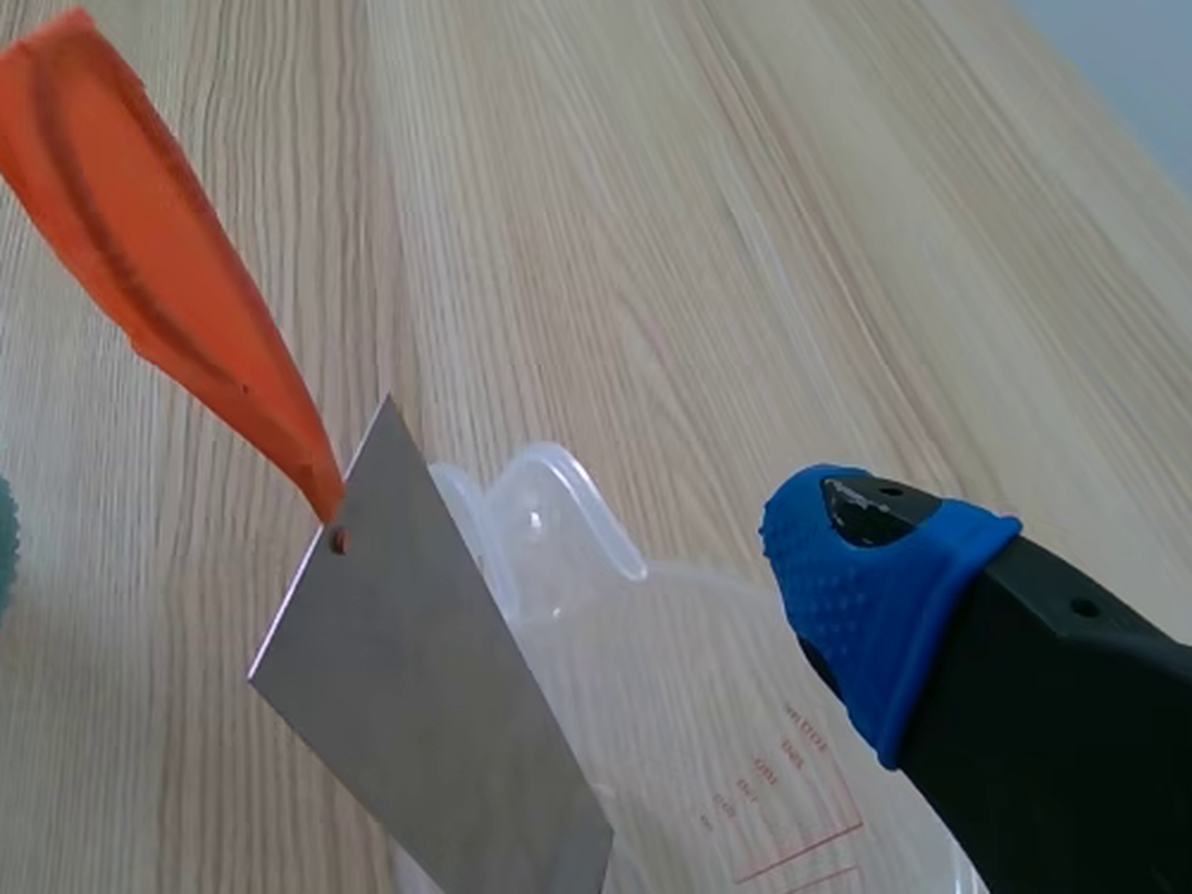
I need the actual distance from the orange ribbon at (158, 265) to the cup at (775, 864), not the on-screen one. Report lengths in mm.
About 174 mm
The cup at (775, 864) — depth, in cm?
About 19.6 cm
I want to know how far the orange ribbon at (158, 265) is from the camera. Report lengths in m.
About 0.092 m
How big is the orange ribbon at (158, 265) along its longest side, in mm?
About 60 mm
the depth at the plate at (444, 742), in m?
About 0.145 m
